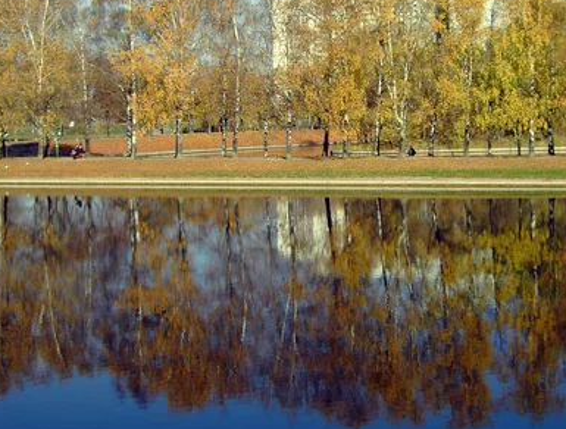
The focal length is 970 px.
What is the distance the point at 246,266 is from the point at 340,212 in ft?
38.3

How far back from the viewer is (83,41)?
204ft

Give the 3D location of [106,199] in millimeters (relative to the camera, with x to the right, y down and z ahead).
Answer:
(-7602, -671, 42114)

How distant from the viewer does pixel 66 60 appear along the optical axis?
60822 mm

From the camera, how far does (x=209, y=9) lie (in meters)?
56.9

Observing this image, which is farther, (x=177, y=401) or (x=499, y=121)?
(x=499, y=121)

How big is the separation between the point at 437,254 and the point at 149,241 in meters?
8.64

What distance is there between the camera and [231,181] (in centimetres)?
4841

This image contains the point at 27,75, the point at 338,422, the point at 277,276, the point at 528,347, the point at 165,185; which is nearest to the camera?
the point at 338,422

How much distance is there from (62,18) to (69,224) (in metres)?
33.9

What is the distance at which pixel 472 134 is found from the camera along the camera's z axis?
2630 inches

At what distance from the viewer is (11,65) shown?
6084 cm

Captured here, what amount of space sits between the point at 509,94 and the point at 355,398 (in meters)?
41.3

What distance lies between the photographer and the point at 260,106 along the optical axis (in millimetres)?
59519

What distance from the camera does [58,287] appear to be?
21.9 metres

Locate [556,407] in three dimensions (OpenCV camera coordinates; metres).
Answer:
(3.66, 2.59, 13.09)

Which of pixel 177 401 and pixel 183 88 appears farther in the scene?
pixel 183 88

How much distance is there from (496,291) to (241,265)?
22.7 feet

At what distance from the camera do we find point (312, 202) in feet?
130

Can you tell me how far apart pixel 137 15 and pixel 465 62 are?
62.6ft

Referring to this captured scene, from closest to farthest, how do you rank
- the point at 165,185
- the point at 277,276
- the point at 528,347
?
the point at 528,347
the point at 277,276
the point at 165,185

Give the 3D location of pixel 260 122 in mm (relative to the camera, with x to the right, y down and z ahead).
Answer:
(-1788, -7448, 78671)
